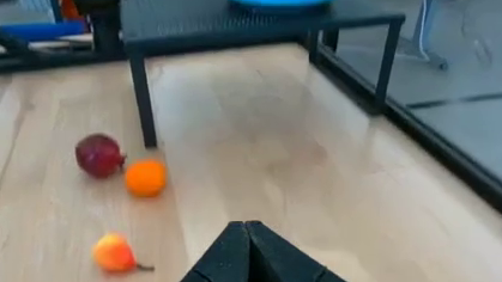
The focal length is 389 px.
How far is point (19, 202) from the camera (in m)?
0.406
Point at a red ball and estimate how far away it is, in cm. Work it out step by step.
Position in the image: (99, 153)
Endpoints: (88, 135), (109, 176)
Span in the image = sqrt((109 - 88)^2 + (176 - 135)^2) = 46 px
True span ≈ 5.0 cm
Distance = focal length * true span / span in the image = 389 * 5.0 / 46 = 42.3 cm
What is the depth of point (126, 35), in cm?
41.1
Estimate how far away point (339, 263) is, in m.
0.329
